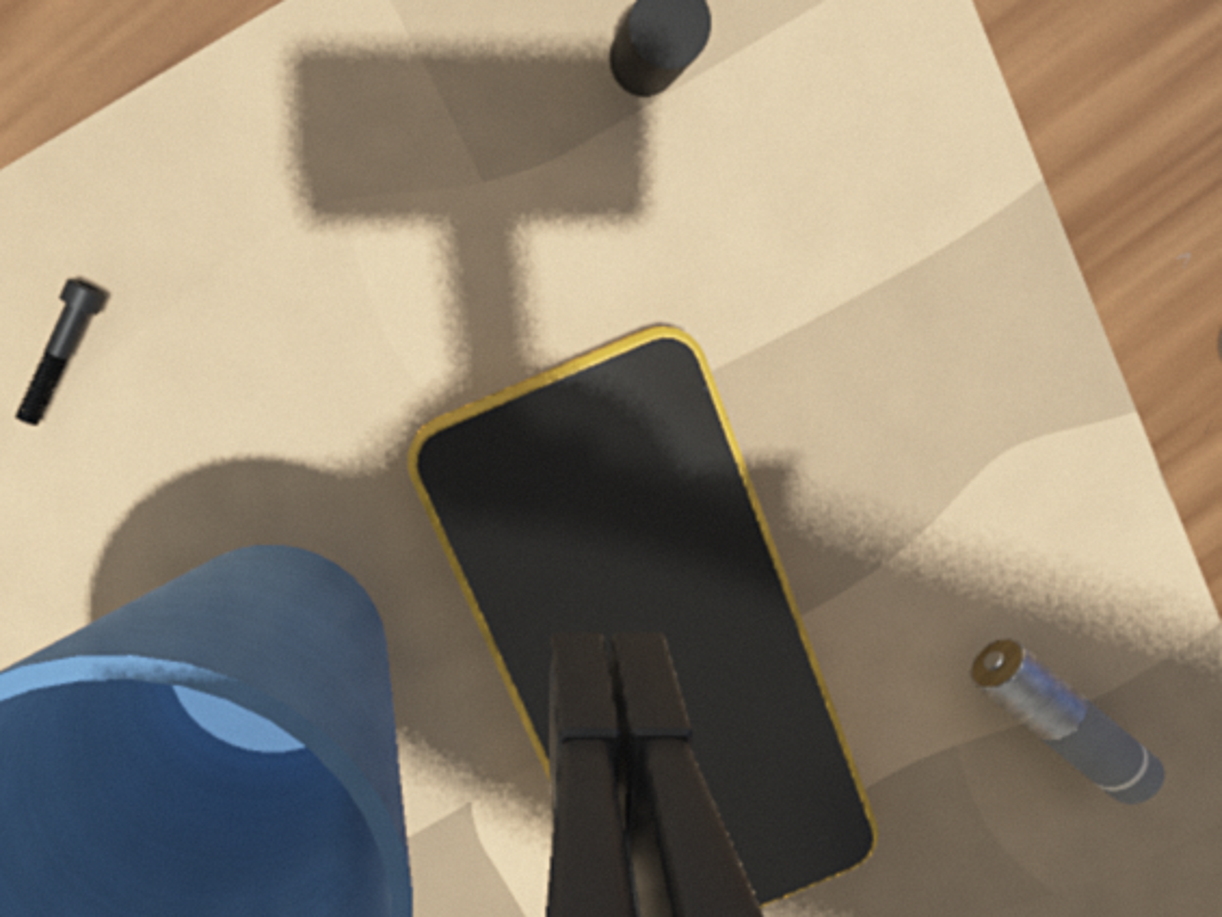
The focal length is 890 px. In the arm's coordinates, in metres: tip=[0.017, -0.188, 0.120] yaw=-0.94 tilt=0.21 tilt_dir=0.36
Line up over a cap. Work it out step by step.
Cap: pixel (660, 37)
Spot straight below the gripper: (535, 505)
Gap right in the picture ≈ 0.021 m
Gap up in the picture ≈ 0.090 m
Picture right, in the arm's axes = (cos(yaw), sin(yaw)) = (cos(-0.94), sin(-0.94)) = (0.590, -0.808)
Picture up, in the arm's axes = (-sin(yaw), cos(yaw)) = (0.808, 0.590)
Move = gap right · picture right + gap up · picture up = 0.021 · (0.590, -0.808) + 0.090 · (0.808, 0.590) = (0.085, 0.036) m
Goal = tip + move = (0.017, -0.188) + (0.085, 0.036) = (0.102, -0.152) m
Distance to move = √(0.085² + 0.036²) = 0.092 m
Lined up to begin with (within 0.02 m)? 0.092 ≥ 0.02, so no
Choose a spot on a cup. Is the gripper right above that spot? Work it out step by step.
Cup: pixel (148, 814)
Spot straight below the gripper: (535, 505)
Gap right in the picture ≈ -0.078 m
Gap up in the picture ≈ -0.054 m
Picture right, in the arm's axes = (cos(yaw), sin(yaw)) = (cos(-0.94), sin(-0.94)) = (0.590, -0.808)
Picture up, in the arm's axes = (-sin(yaw), cos(yaw)) = (0.808, 0.590)
Move = gap right · picture right + gap up · picture up = -0.078 · (0.590, -0.808) + (-0.054) · (0.808, 0.590) = (-0.090, 0.031) m
Goal = tip + move = (0.017, -0.188) + (-0.090, 0.031) = (-0.073, -0.157) m
Distance to move = √((-0.090)² + 0.031²) = 0.095 m
Lined up (within 0.02 m)? 0.095 ≥ 0.02, so no
